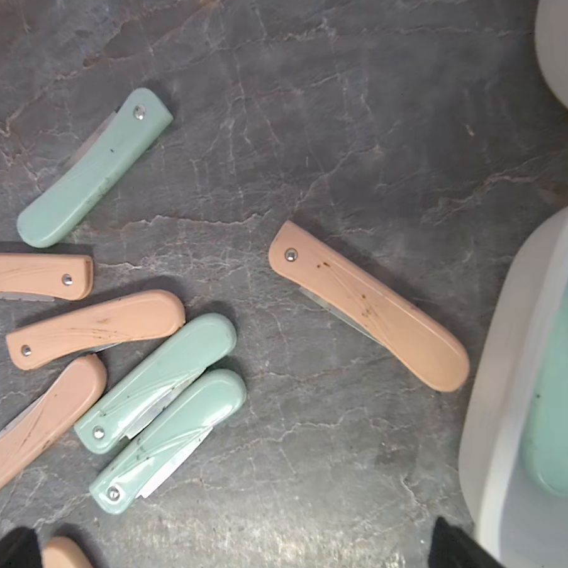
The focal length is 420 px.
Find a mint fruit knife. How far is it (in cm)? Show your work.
Pixel: (133, 127)
Edge pixels: (25, 241), (159, 99)
Span in the image = sqrt((159 - 25)^2 + (241 - 99)^2) = 195 px
Real span: about 9.7 cm
Distance = focal length * real span / span in the image = 420 * 9.7 / 195 = 20.9 cm
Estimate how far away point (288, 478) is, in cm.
20.7
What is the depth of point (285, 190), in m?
0.201
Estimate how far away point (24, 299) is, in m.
0.230
